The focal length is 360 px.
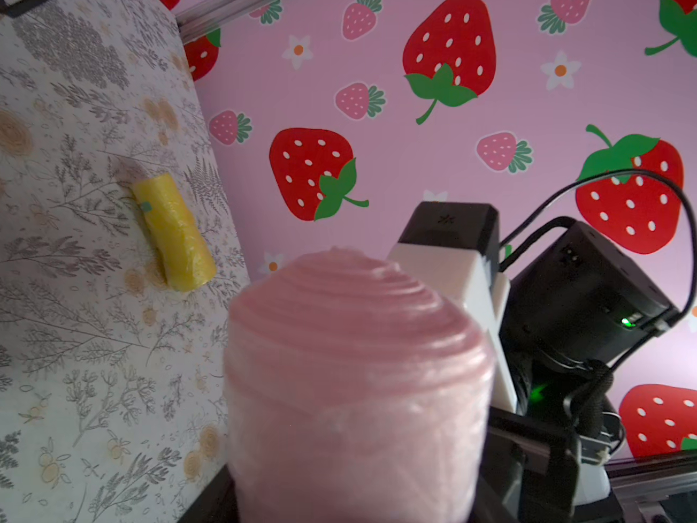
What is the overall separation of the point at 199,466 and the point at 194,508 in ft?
1.292

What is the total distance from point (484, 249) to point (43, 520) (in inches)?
13.24

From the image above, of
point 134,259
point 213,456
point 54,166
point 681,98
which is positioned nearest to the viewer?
point 54,166

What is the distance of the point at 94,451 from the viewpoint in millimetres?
296

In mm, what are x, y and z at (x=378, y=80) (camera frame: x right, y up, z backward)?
(56, 313, -673)

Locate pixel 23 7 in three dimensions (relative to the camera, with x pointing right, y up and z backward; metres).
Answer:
(-0.277, 0.203, -0.314)

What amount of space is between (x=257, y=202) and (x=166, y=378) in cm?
39.4

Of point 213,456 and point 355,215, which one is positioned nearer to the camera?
point 213,456

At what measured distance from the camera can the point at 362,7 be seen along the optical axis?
2.214 feet

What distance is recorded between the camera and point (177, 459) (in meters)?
0.378

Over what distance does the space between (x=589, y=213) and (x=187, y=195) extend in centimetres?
66.1

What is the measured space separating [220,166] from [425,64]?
43.0 centimetres

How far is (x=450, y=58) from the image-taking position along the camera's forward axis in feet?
2.133

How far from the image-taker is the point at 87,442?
292 millimetres

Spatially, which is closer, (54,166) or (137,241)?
(54,166)

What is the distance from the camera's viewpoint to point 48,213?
1.047 ft

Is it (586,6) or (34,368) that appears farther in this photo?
(586,6)

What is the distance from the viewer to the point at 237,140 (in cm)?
71.7

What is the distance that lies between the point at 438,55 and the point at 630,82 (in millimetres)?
320

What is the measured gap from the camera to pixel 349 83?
682 millimetres

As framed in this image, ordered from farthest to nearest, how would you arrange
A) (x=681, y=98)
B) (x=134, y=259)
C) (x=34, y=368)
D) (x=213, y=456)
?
(x=681, y=98), (x=213, y=456), (x=134, y=259), (x=34, y=368)

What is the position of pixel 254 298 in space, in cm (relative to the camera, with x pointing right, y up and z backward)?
(-1.8, -0.7, -6.7)

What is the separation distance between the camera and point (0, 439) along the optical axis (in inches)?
9.38
